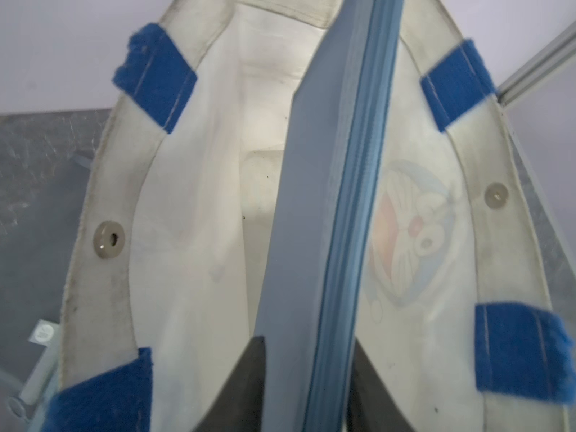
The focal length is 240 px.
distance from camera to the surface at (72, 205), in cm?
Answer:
Approximately 31 cm.
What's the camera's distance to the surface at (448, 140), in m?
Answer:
Estimated at 0.16 m.
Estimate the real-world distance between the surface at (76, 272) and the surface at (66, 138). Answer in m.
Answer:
Roughly 0.34 m.
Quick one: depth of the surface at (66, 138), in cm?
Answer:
I'd estimate 33 cm.
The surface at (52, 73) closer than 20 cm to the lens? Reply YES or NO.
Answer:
NO
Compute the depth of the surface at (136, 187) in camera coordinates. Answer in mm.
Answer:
About 128 mm.
